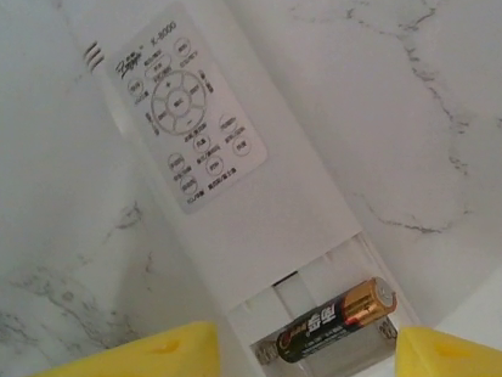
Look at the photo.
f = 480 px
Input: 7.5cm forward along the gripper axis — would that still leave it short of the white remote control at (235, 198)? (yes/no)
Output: No
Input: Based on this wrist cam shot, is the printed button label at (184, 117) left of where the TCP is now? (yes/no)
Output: Yes
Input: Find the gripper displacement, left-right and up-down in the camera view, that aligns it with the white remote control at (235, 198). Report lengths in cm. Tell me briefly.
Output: Just 2.3cm left and 0.0cm up.
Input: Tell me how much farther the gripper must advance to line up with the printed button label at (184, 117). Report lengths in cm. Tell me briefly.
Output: About 7.5cm along the axis.
